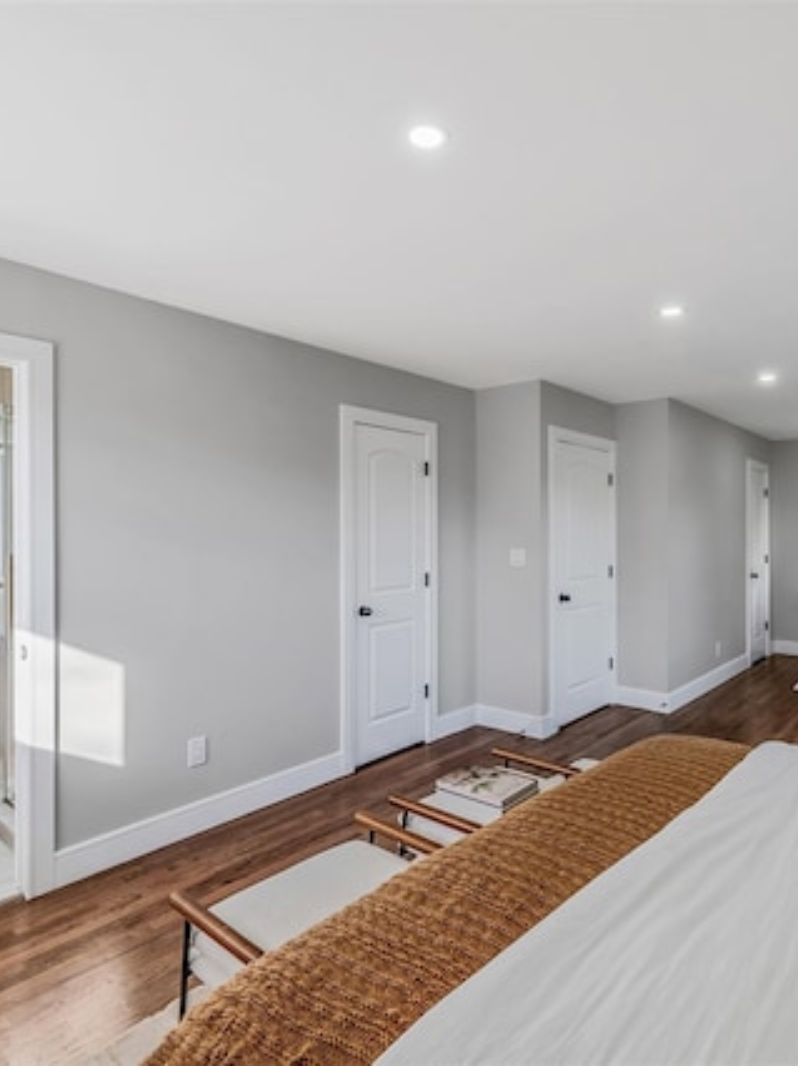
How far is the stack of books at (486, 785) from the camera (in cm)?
224.6
